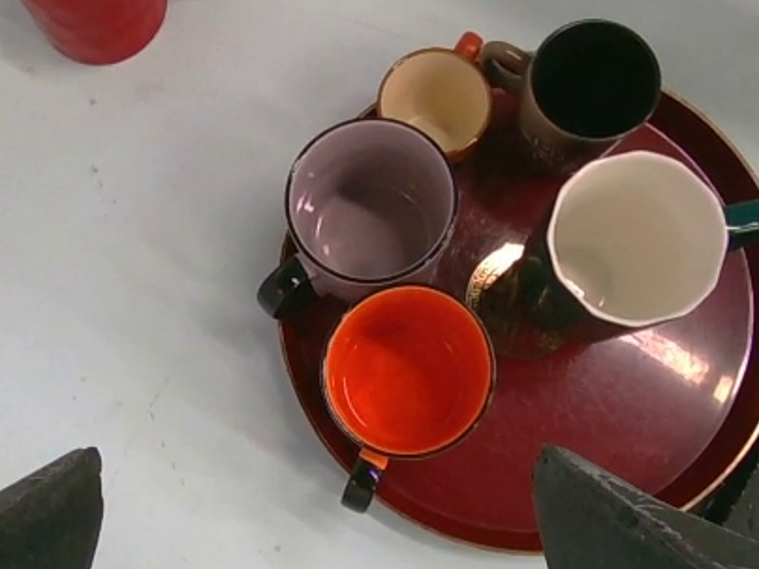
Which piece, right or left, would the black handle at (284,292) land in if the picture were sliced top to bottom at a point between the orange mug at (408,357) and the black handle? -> left
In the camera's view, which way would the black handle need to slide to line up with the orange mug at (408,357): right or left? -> right
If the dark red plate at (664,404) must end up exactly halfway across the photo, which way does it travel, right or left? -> left
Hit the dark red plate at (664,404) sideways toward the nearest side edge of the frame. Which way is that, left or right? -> right
